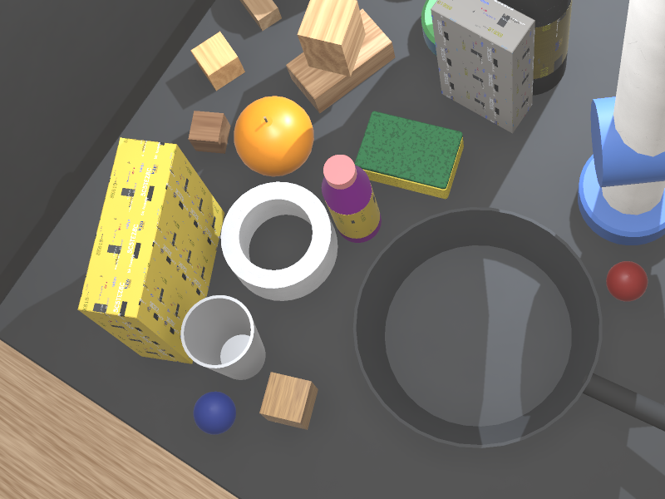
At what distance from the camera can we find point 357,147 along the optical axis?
1.268 meters

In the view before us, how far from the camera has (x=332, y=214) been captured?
1.171m

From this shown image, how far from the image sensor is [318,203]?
1.204 m

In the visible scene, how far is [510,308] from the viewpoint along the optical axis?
3.892 ft

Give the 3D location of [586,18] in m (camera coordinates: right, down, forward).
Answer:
(0.274, -0.249, 1.275)

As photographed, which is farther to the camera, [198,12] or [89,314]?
[198,12]

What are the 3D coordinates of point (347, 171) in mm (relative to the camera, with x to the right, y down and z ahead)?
(14, -72, 1100)

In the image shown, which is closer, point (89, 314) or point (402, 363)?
point (89, 314)

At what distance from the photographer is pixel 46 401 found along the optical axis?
195.6cm

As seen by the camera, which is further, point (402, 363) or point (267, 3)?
point (267, 3)

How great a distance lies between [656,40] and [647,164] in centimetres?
19.0

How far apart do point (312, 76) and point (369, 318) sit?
0.894 feet

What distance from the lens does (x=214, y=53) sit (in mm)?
1284

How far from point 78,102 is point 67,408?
573mm

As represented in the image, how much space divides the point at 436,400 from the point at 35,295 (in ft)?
1.462

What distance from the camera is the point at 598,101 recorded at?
1.050m

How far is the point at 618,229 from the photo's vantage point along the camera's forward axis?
3.817ft
